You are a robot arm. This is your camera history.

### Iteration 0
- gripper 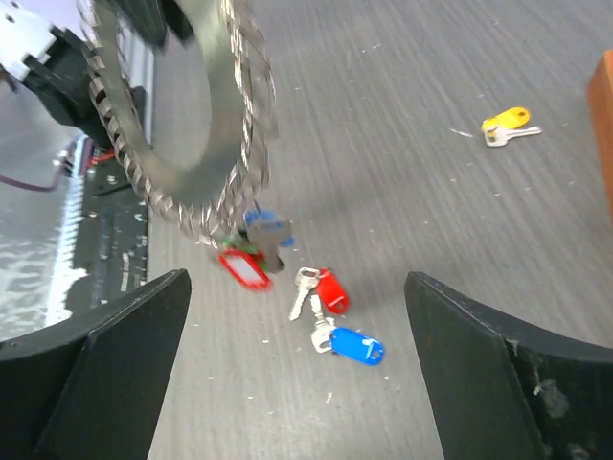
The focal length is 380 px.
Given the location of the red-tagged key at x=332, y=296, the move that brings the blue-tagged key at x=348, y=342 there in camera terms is 0.4 inches left, 1.4 inches up and 1.0 inches forward.

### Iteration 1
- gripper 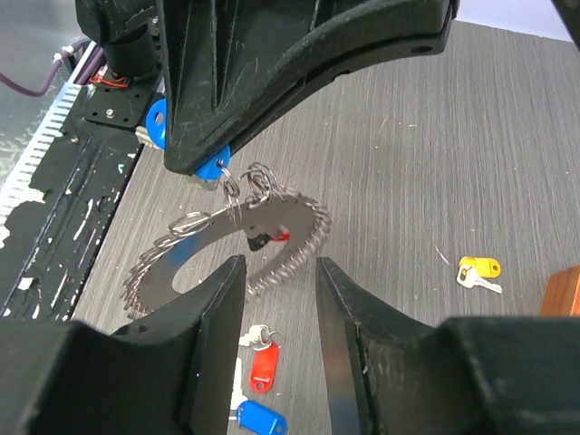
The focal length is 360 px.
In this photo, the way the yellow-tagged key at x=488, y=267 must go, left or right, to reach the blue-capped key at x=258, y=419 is left.
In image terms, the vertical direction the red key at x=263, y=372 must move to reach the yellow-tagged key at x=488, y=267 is up.
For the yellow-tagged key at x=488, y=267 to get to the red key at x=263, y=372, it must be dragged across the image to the left.

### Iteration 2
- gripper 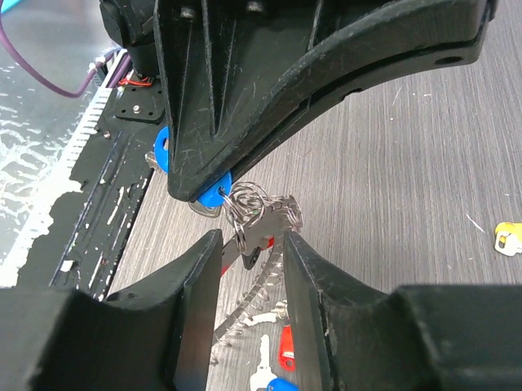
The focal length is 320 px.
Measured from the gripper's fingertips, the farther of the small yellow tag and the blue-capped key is the small yellow tag.
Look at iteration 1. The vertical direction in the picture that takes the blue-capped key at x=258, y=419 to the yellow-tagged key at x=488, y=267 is up.
